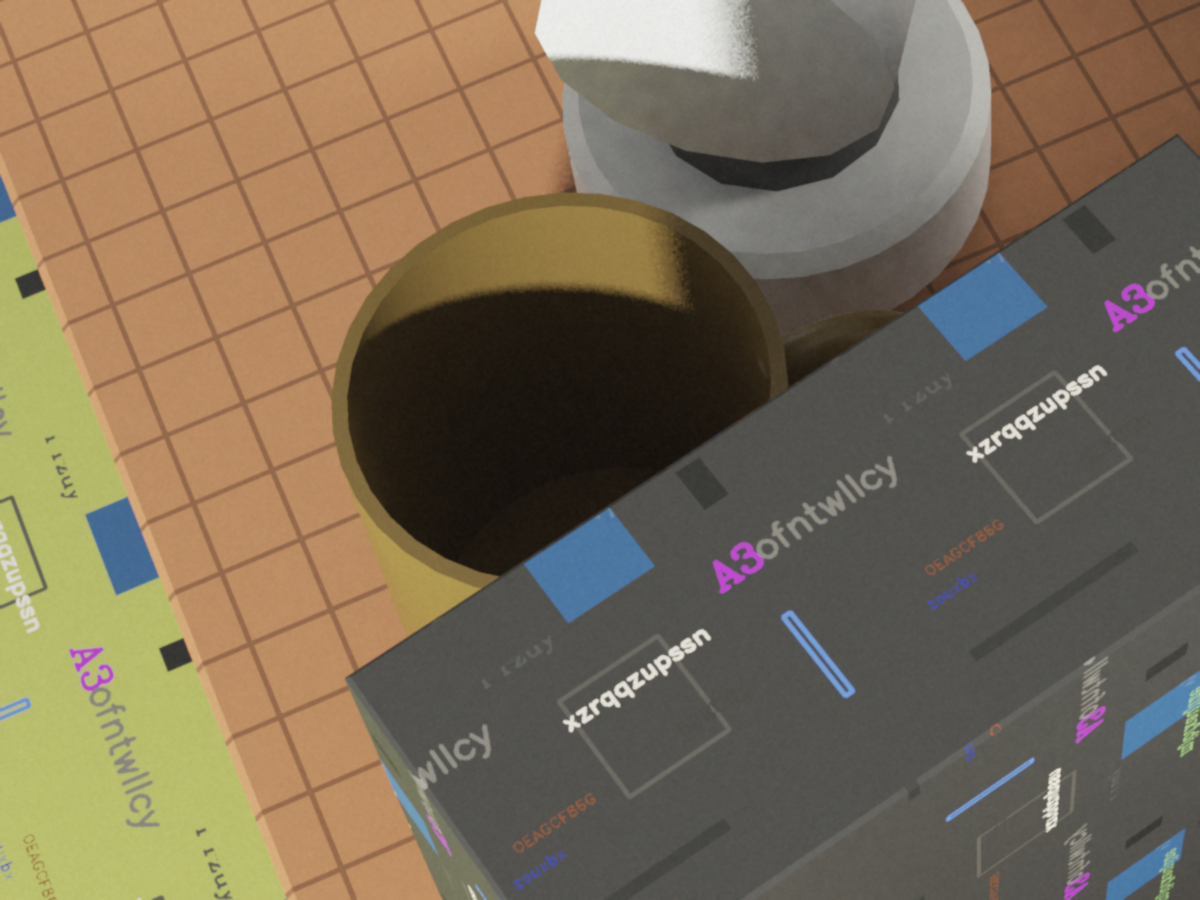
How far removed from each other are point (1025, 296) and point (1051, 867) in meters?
0.097

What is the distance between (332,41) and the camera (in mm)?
771

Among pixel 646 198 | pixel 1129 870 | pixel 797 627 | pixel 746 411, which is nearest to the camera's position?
pixel 797 627

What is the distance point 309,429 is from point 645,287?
0.122 metres

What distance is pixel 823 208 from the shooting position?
0.694 metres

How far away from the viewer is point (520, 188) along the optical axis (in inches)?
29.36

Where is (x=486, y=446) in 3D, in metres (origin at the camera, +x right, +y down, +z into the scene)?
(-0.024, -0.001, 0.677)

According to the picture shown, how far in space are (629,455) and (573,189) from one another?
78mm

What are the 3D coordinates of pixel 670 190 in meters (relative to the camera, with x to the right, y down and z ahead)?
(0.015, -0.057, 0.700)

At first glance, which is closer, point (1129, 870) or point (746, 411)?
point (1129, 870)

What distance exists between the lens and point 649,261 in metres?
0.620

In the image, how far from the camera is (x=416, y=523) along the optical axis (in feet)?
2.174

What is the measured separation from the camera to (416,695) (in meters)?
0.454

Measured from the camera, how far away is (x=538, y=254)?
0.623m

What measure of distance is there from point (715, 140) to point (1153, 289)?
20.2 cm

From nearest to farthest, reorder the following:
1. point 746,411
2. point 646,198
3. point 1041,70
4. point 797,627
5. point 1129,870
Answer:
point 797,627, point 1129,870, point 746,411, point 646,198, point 1041,70

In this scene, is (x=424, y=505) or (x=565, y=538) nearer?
(x=565, y=538)

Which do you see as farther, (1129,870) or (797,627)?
(1129,870)

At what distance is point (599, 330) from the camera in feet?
2.133

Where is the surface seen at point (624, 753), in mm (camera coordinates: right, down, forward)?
(3, 42, 447)

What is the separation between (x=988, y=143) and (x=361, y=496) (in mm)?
201

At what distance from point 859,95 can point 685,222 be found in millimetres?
54

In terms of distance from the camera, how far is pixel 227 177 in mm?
756
